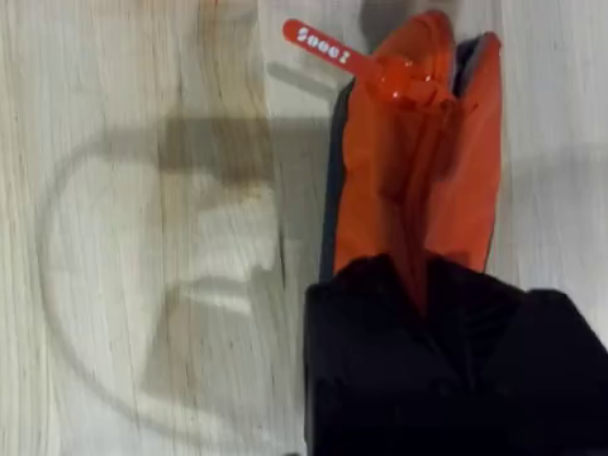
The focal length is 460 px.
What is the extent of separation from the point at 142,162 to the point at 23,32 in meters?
0.096

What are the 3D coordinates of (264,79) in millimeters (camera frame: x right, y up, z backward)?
(-22, 83, -259)

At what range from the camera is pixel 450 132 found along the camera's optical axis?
0.610 feet

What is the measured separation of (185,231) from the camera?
0.859 feet

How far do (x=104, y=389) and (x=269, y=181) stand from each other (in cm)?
15.3

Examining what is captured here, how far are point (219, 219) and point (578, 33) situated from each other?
22.9 centimetres

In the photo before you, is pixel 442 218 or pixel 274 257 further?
pixel 274 257

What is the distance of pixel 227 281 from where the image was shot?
26.4cm

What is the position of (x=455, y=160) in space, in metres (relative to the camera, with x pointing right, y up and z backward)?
(0.062, 0.028, -0.189)

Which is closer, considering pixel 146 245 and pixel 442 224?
pixel 442 224

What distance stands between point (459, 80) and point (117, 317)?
0.217 meters

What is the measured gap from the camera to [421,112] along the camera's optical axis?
0.186m

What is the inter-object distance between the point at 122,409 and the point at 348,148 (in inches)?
7.78

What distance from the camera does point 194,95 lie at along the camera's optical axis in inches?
10.17

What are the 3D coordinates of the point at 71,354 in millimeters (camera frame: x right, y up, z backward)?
(-134, -73, -263)

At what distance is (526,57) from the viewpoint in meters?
0.264

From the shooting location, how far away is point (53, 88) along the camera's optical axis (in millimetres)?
255

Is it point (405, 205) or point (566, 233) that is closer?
point (405, 205)

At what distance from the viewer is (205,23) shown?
257 mm

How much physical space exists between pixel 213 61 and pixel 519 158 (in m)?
0.183

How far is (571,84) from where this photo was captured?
26.6cm
